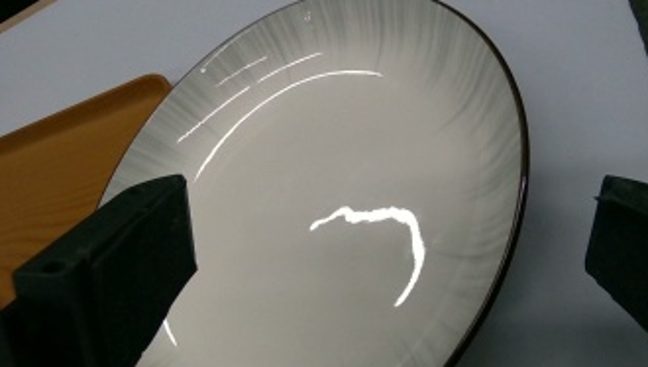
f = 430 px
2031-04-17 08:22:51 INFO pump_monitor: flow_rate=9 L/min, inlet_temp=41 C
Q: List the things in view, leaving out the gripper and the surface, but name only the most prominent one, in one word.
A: Plate
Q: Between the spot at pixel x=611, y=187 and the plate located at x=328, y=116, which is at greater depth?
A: Looks like the plate located at x=328, y=116.
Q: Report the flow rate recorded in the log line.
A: The recorded flow rate is 9 L/min.
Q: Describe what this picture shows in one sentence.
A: A shiny, pale grey plate with a dark rim sits on a light surface between two dark gripper fingers, with part of an orange-brown, wood-coloured object at the left.
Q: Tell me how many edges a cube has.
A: A cube has twelve edges.
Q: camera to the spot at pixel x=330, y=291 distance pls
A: It's 14.6 centimeters away.
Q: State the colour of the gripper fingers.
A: Very dark, nearly black
